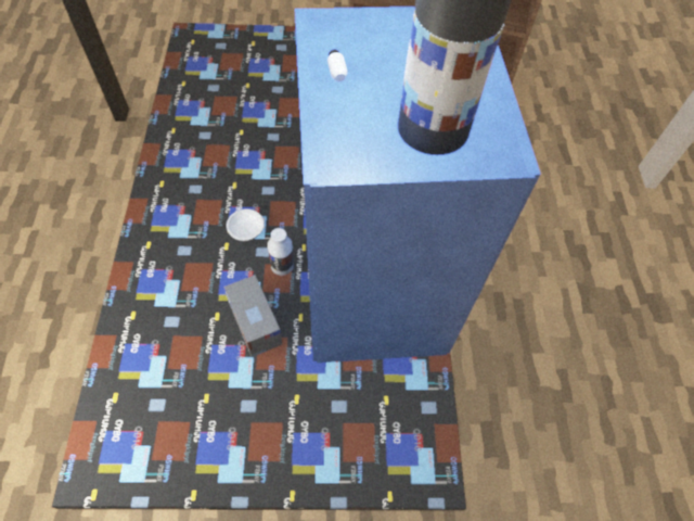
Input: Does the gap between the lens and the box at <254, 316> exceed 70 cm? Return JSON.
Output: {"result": true}
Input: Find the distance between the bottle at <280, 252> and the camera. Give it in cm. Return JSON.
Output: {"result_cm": 112.1}
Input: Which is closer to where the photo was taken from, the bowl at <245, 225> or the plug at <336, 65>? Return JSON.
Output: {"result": "plug"}
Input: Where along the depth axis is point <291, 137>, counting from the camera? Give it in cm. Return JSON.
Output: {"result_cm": 140.0}
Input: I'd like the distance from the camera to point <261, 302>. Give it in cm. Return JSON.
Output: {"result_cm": 107.5}
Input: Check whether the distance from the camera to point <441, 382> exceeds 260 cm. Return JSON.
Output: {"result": false}
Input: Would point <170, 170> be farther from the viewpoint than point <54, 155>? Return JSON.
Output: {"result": false}
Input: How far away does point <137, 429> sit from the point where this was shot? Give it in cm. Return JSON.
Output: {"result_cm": 101.8}
